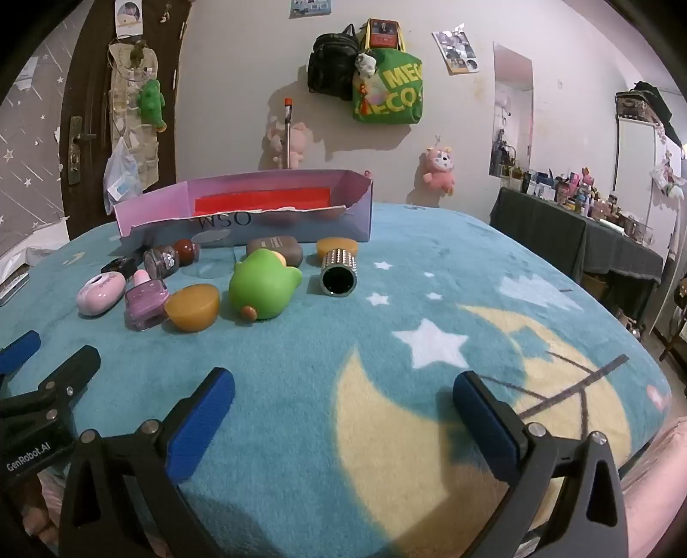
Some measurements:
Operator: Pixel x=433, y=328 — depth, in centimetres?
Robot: 15.3 cm
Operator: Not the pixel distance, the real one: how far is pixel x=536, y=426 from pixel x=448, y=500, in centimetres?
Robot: 3.9 cm
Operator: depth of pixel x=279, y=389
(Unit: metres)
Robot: 0.110 m
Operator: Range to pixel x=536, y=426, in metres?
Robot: 0.060 m
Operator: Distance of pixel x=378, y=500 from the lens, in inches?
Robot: 2.7 in
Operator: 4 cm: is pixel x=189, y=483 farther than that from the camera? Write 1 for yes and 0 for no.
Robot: 1
